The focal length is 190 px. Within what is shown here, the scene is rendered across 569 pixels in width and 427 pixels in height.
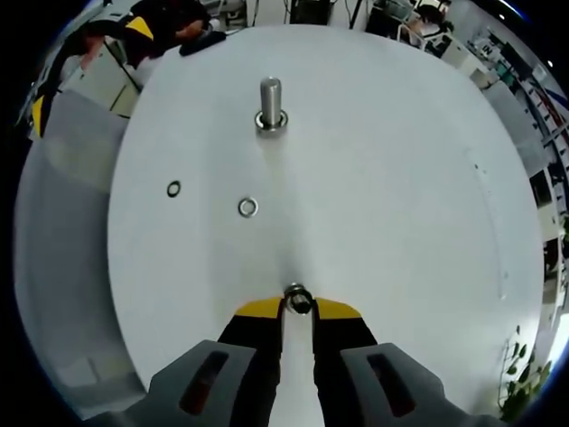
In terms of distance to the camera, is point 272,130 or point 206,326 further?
point 272,130

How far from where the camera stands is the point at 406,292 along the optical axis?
0.156 metres

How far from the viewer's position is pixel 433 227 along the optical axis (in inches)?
6.90

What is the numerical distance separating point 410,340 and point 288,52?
0.464 m

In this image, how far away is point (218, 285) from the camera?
6.12 inches

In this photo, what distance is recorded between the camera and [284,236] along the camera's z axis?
0.169m

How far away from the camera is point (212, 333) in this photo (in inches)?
5.61

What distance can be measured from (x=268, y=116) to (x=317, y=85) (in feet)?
0.400

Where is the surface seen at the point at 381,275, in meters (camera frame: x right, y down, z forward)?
(0.093, 0.060, 0.160)

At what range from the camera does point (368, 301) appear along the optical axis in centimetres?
15.4

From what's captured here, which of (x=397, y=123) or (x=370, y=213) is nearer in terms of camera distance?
(x=370, y=213)

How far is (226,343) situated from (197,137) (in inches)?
8.35

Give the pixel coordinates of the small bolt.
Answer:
(298,296)

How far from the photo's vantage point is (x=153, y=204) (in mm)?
175

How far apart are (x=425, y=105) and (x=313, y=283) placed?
36.0 centimetres

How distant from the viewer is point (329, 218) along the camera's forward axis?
17.5 cm

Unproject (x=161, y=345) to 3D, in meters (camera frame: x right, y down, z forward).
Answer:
(-0.131, 0.136, 0.134)

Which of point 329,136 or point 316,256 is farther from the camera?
point 329,136
